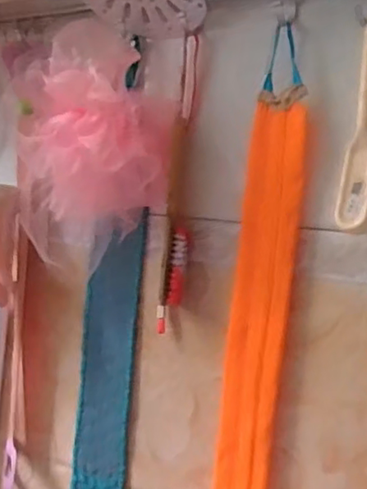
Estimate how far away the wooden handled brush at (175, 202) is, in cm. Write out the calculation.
Edges: (192, 34), (159, 334)
Actual size parallel to the image plane ≈ 34.4 cm
Size in the image = √((192 - 159)² + (334 - 34)²) = 302 px
Focal length ≈ 610 px
Depth = focal length · actual size / size in the image = 610 · 34.4 / 302 = 69.5 cm
